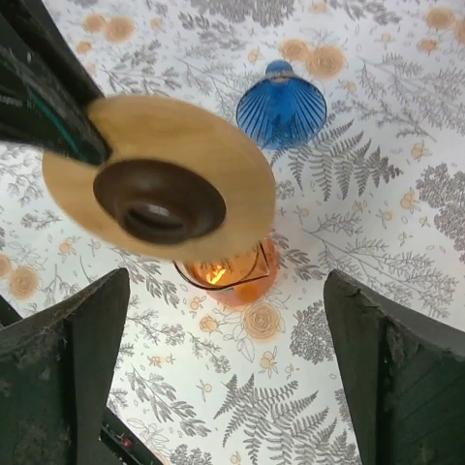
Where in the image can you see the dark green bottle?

I can't spot any dark green bottle.

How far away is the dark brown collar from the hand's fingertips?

Something like 51 millimeters.

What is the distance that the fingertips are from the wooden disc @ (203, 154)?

About 56 millimeters.

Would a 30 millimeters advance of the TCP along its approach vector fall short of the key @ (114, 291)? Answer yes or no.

This photo doesn't show any key.

